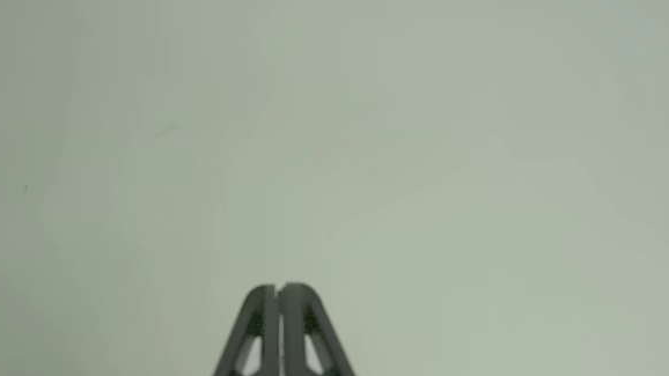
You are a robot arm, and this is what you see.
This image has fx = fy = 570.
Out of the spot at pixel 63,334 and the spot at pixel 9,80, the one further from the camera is the spot at pixel 63,334.
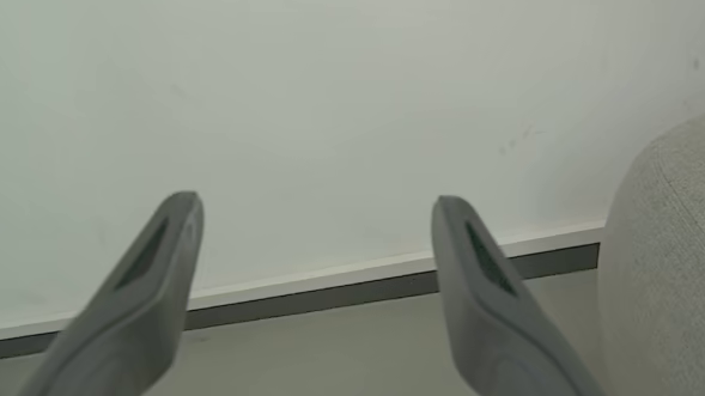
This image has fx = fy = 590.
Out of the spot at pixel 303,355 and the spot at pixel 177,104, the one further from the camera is the spot at pixel 303,355.
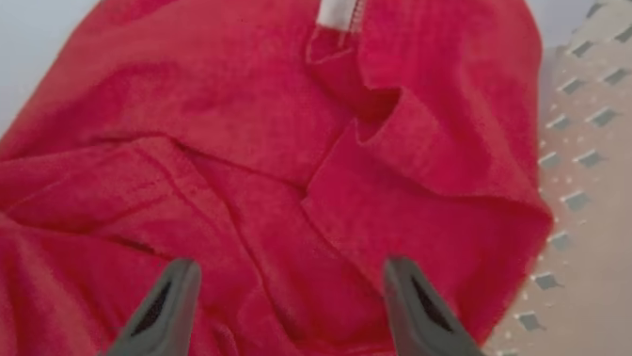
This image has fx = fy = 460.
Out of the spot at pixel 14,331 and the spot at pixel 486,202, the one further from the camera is the spot at pixel 486,202.
